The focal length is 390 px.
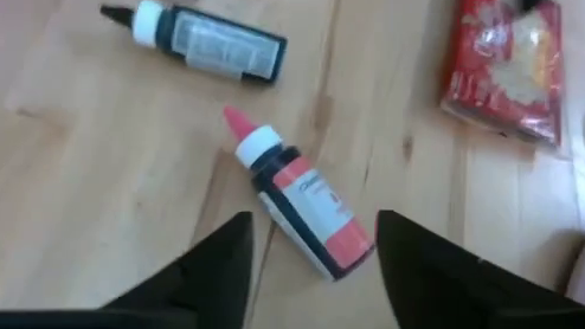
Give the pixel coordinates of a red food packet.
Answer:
(502, 57)

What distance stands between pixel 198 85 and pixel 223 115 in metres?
0.03

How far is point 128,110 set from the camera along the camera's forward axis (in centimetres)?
24.2

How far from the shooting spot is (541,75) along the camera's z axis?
312 mm

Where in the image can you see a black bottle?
(211, 38)

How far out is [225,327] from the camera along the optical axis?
0.07m

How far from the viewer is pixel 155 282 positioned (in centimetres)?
6.5

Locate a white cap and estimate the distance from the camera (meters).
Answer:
(258, 146), 0.220 meters

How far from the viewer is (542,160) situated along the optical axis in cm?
30.3

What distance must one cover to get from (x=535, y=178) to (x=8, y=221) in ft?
1.16

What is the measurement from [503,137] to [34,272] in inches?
12.88

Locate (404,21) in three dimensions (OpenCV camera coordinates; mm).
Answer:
(92, -118, 320)

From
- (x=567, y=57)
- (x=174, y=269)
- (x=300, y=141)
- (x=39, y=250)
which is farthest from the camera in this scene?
(x=567, y=57)

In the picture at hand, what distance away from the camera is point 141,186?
22.8 centimetres

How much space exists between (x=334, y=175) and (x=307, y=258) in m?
0.06

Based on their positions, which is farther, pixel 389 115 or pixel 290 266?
pixel 389 115

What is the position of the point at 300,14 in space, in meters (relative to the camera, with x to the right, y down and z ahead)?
(0.006, -0.115, 0.298)

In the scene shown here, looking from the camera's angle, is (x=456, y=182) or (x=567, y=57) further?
(x=567, y=57)

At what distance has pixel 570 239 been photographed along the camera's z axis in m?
0.28

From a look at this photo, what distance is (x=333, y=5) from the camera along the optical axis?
0.31 meters
